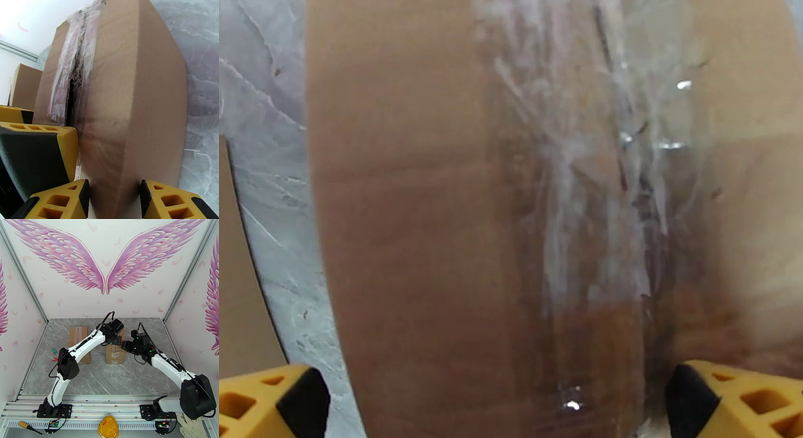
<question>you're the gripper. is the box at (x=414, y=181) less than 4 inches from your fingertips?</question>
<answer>Yes</answer>
